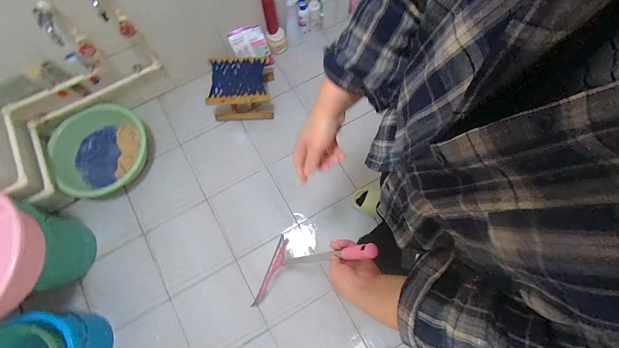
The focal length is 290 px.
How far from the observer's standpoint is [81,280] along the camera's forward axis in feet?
4.25

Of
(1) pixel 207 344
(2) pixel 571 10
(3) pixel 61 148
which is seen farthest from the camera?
(3) pixel 61 148

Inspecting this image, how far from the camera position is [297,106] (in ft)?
5.06

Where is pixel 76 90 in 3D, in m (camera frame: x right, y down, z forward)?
(-1.008, -0.364, 1.264)

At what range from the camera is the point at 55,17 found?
0.95m

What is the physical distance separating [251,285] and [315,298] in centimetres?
28.0

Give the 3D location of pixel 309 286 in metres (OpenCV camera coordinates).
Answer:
(0.000, 0.480, 1.235)

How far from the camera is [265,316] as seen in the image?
1.20 meters

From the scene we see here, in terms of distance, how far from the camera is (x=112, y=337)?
1.23 metres

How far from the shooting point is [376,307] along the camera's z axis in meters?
0.40

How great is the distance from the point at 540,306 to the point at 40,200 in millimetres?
1647

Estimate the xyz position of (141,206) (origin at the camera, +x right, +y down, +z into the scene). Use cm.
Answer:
(-76.1, 14.6, 132.3)

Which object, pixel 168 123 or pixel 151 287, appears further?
pixel 168 123

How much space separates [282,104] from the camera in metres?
1.53

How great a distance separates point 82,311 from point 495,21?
5.392 ft

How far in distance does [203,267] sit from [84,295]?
1.746 feet

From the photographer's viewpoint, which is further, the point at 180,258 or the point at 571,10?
the point at 180,258

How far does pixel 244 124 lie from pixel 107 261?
90.0 centimetres

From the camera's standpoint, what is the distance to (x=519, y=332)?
26.6 cm

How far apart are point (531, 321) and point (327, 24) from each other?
5.882 ft

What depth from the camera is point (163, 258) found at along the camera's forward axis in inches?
50.99

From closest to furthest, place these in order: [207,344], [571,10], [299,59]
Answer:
1. [571,10]
2. [207,344]
3. [299,59]

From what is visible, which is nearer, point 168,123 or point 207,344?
point 207,344
